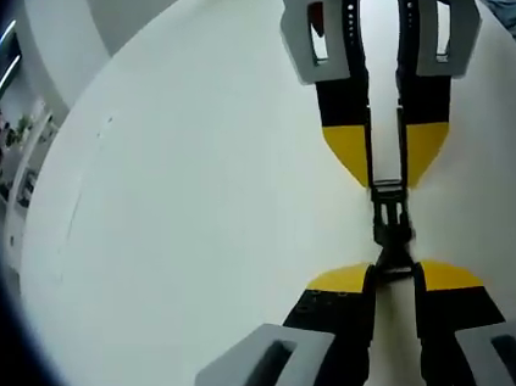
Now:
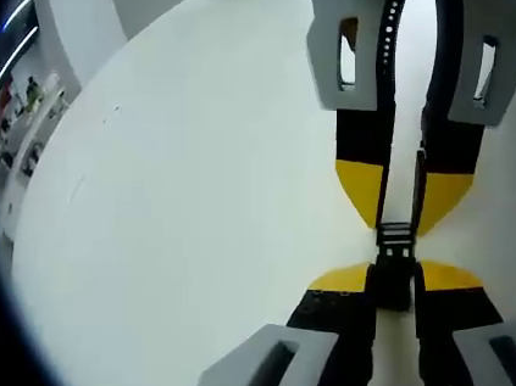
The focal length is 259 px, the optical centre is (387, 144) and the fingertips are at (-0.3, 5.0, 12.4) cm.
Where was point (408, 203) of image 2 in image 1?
[395, 160]
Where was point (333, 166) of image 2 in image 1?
[320, 133]
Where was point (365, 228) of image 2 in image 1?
[359, 189]
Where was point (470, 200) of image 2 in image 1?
[451, 151]
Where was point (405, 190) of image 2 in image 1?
[390, 149]
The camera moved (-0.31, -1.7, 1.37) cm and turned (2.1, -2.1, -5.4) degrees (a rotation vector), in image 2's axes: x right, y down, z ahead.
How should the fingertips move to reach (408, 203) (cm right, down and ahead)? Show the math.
Match in image 1: (395, 160)
Lens distortion: small
Corrected for the turn = (395, 160) rotated by (-2.1, 2.1, 5.4) degrees = (403, 171)
Parallax in y = 171 − 203 = -32 px
Pixels from centre = 171 − 144 = 27 px
Depth = (focal length × move down − pixels from centre × move ahead) / parallax = (259 × (-1.7) − 27 × 1.37) / (-32) = (-440.3 − 36.99) / (-32) = -477.29 / (-32) = 14.9 cm
Right of the camera = (x − centre x) × depth / focal length = (408 − 387) × 14.9 / 259 = 1.2 cm
Down from the camera = (y − centre y) × depth / focal length = (203 − 144) × 14.9 / 259 = 3.4 cm
Offset = (right, down, depth) − fingertips = (1.2, 3.4, 14.9) − (-0.3, 5.0, 12.4) = (1.5, -1.6, 2.5) cm
Is that point where the fingertips would close? no
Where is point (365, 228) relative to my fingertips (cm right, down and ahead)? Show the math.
Match in image 1: (359, 189)
Lens distortion: too large to triangulate
Estimated depth ≈ 14.1 cm
Right of the camera ≈ -1.3 cm
Down from the camera ≈ 4.8 cm
Offset = (right, down, depth) − fingertips = (-1.3, 4.8, 14.1) − (-0.3, 5.0, 12.4) = (-1.0, -0.2, 1.7) cm
Is that point where the fingertips would close? no
